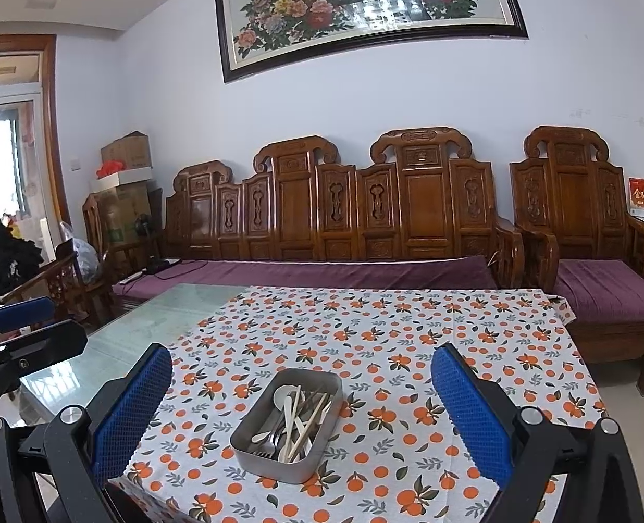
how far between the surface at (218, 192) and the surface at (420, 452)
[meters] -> That's roughly 1.91 metres.
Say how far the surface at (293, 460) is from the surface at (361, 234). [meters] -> About 1.34 metres.
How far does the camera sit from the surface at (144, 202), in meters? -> It's roughly 2.07 metres from the lens.
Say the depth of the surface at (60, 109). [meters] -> Roughly 1.63 metres from the viewpoint.
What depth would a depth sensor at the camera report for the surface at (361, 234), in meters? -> Maybe 1.64 metres.
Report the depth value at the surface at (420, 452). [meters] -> 0.40 metres or so.
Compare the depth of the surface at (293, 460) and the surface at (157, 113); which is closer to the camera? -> I'd say the surface at (293, 460).
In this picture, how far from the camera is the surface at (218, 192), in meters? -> The surface at (218, 192) sits about 1.96 metres away.
